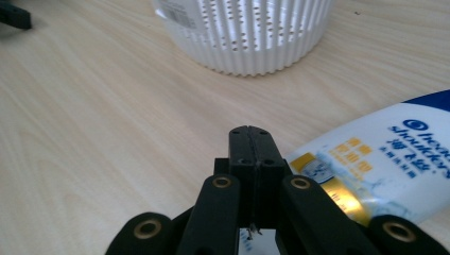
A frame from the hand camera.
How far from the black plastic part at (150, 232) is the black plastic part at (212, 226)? 21 mm
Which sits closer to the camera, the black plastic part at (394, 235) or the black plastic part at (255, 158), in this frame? The black plastic part at (394, 235)
